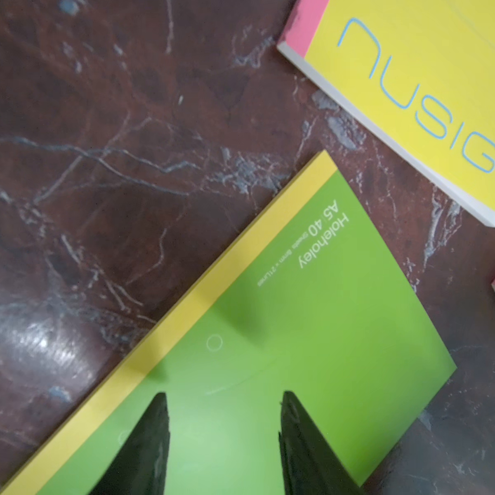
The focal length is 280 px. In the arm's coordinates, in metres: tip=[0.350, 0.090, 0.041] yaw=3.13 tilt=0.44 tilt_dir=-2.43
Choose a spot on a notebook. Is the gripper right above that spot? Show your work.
Notebook: pixel (470, 81)
Spot straight below the gripper: (205, 364)
Gap right in the picture ≈ 0.119 m
Gap up in the picture ≈ 0.111 m
Picture right, in the arm's axes = (cos(yaw), sin(yaw)) = (cos(3.13), sin(3.13)) = (-1.000, 0.012)
Picture up, in the arm's axes = (-sin(yaw), cos(yaw)) = (-0.012, -1.000)
Move = gap right × picture right + gap up × picture up = 0.119 × (-1.000, 0.012) + 0.111 × (-0.012, -1.000) = (-0.120, -0.110) m
New position = tip + move = (0.350, 0.090) + (-0.120, -0.110) = (0.230, -0.020) m
Distance to move = √((-0.120)² + (-0.110)²) = 0.163 m
Lined up (within 0.02 m)? 0.163 ≥ 0.02, so no
